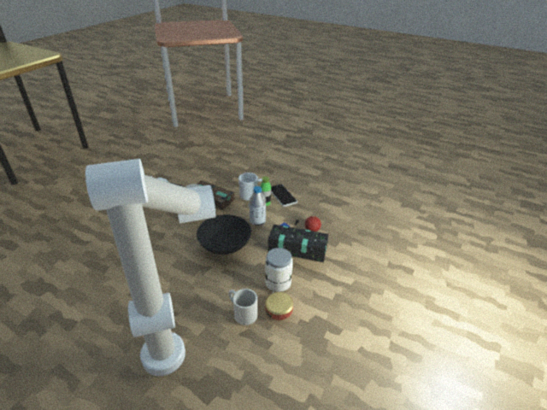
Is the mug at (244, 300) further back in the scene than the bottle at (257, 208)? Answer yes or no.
No

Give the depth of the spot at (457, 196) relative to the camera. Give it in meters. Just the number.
1.68

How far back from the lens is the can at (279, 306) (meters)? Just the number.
1.15

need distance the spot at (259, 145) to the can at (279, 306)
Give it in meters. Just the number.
1.06

